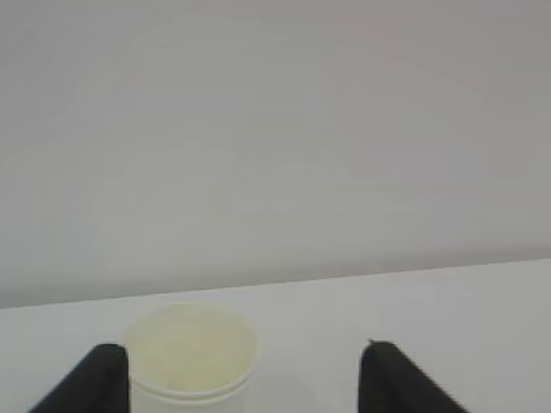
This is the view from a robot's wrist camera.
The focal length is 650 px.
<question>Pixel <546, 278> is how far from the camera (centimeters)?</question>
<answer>Around 58.2 cm.</answer>
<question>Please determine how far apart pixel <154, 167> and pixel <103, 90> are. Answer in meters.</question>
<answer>About 0.070 m.</answer>
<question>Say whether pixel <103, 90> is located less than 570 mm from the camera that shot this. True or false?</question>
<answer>True.</answer>
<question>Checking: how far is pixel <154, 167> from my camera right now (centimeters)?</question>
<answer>47.7 cm from the camera.</answer>
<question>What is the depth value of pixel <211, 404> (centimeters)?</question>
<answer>It's 29.8 cm away.</answer>
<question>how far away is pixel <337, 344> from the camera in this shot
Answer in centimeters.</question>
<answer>47.4 cm.</answer>
